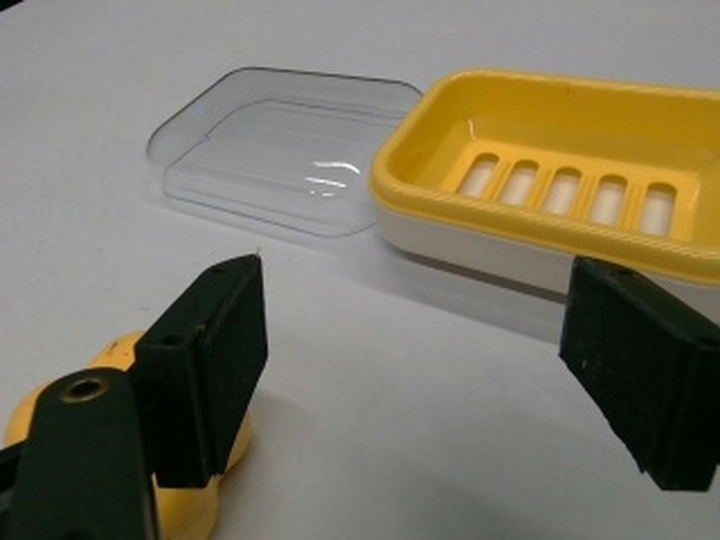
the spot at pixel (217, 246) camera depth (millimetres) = 219
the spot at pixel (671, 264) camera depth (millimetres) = 132
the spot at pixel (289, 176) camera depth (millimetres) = 245
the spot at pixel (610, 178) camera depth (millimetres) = 195
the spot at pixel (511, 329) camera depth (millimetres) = 165
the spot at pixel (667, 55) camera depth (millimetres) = 267
